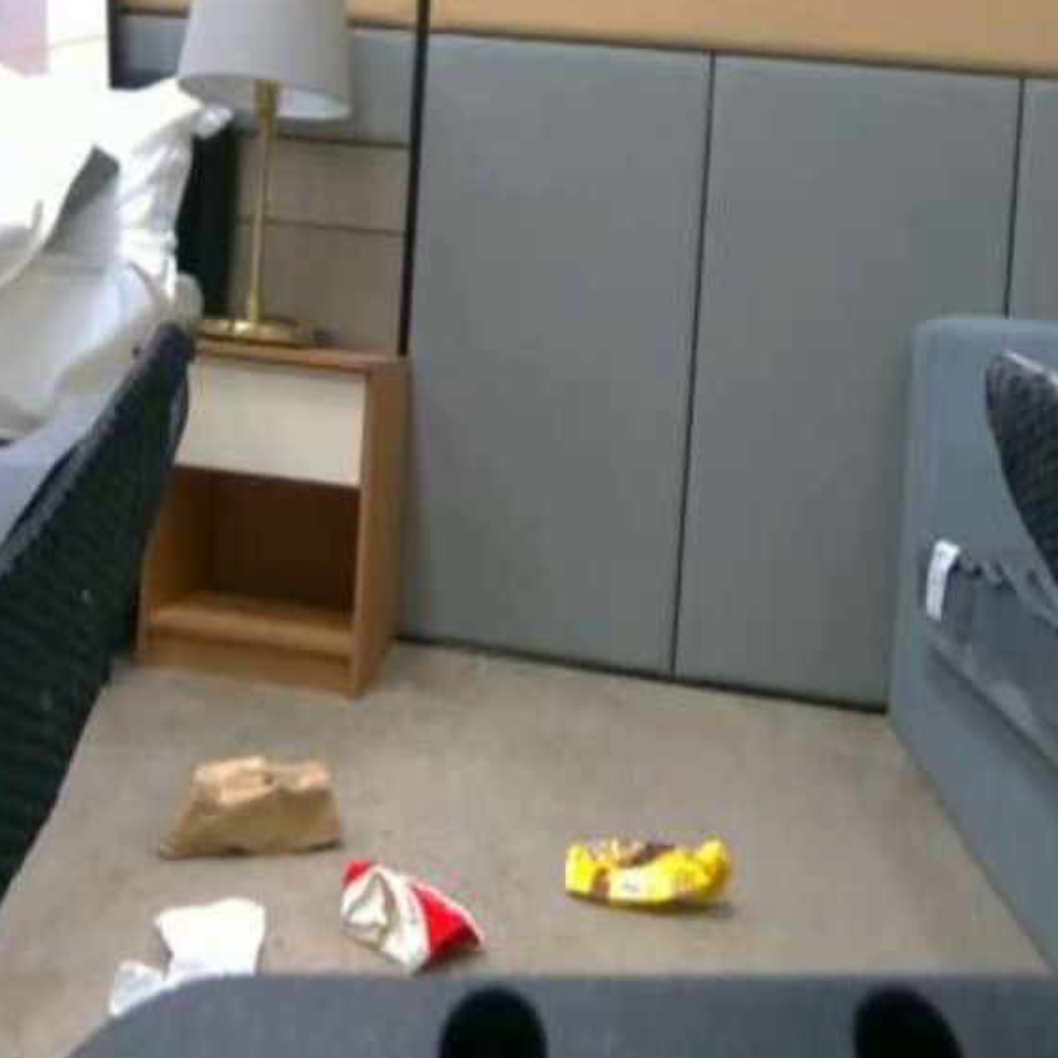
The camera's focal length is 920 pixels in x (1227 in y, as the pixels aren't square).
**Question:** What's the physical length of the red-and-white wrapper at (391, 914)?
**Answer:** 13.4 centimetres

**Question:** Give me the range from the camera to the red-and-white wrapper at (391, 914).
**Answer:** 95.3 centimetres

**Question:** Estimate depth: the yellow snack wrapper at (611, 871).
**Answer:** 108.4 centimetres

